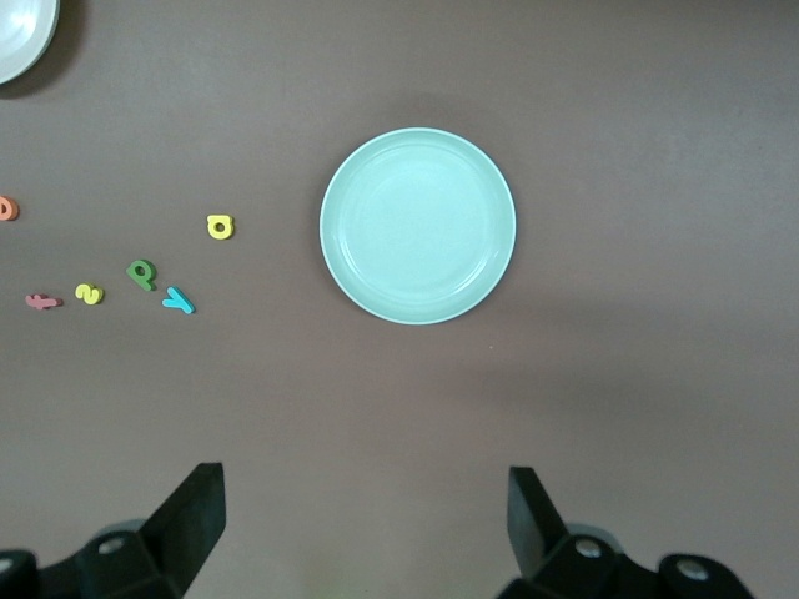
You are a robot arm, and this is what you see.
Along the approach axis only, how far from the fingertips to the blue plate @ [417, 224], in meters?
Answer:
The blue plate @ [417, 224]: 0.356 m.
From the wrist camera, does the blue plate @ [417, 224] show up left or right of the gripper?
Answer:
right
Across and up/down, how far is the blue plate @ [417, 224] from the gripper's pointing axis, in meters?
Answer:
It's 0.030 m to the right and 0.100 m up in the gripper's frame.
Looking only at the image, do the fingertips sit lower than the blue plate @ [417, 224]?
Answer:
Yes.
